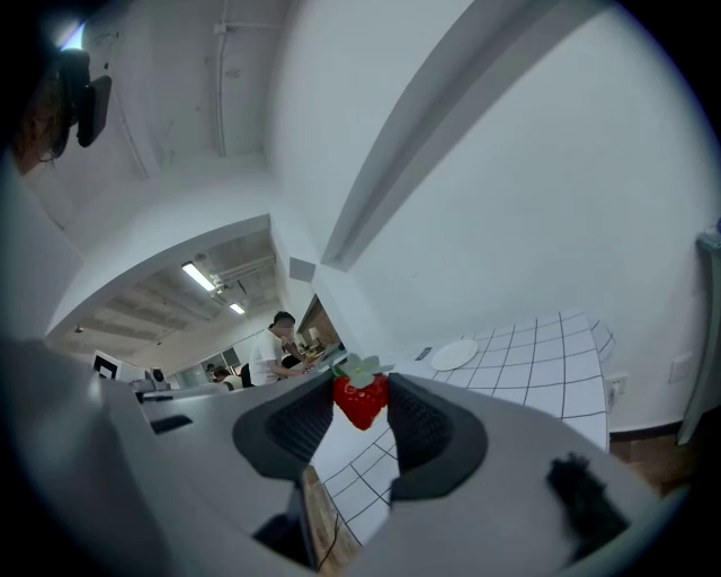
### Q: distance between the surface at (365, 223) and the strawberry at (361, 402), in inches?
Straight line: 36.0 in.

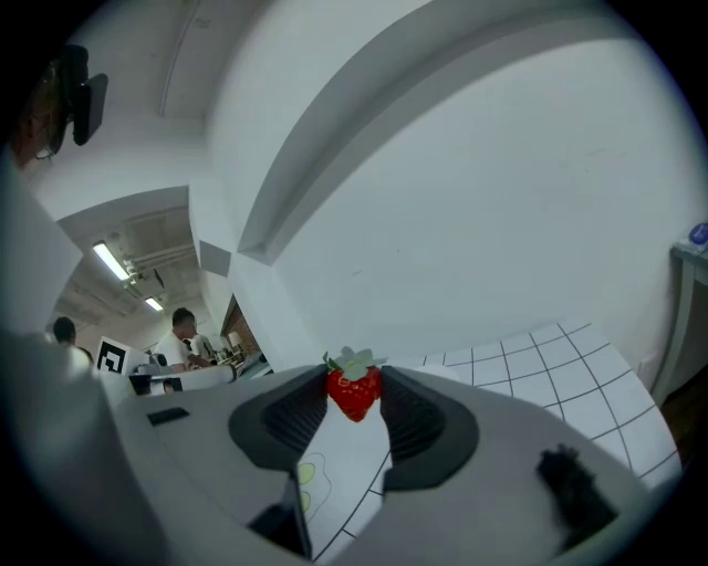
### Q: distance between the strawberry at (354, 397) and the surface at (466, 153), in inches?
Straight line: 19.3 in.

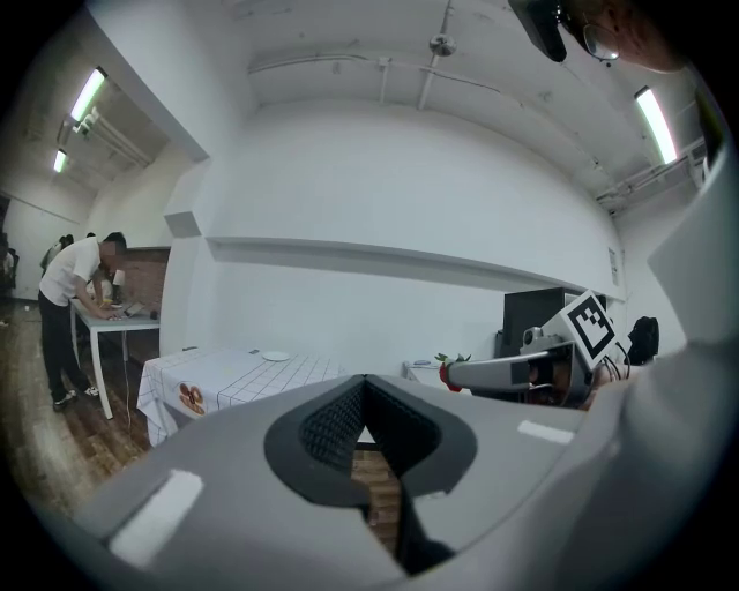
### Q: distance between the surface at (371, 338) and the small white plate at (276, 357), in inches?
Straight line: 23.4 in.

